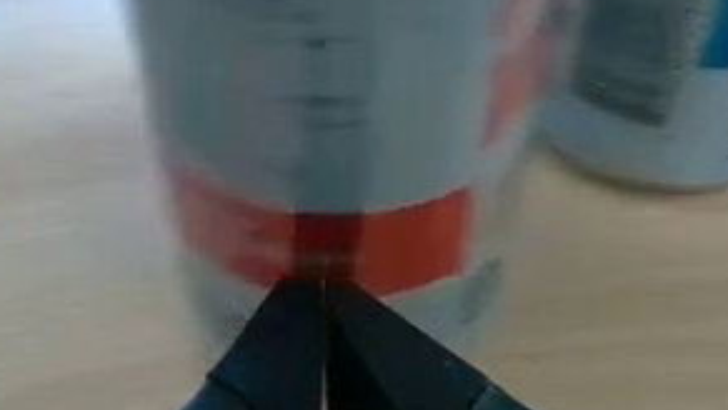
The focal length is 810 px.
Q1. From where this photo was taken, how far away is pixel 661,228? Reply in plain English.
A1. Relative to the camera, pixel 661,228 sits at a depth of 17.1 centimeters.

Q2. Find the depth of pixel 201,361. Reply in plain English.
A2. In camera coordinates, pixel 201,361 has a depth of 14.7 centimeters.

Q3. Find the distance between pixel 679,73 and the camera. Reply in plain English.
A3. The camera's distance to pixel 679,73 comes out to 15.3 centimeters.

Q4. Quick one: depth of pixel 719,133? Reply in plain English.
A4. The camera is separated from pixel 719,133 by 16.1 centimeters.

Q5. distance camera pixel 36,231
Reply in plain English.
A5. Pixel 36,231 appears at a camera distance of 16.9 centimeters.

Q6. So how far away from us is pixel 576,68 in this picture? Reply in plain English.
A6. The depth at pixel 576,68 is 16.5 centimeters.

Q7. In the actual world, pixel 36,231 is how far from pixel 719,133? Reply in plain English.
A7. Taking depth into account, pixel 36,231 and pixel 719,133 are 13.9 centimeters apart.

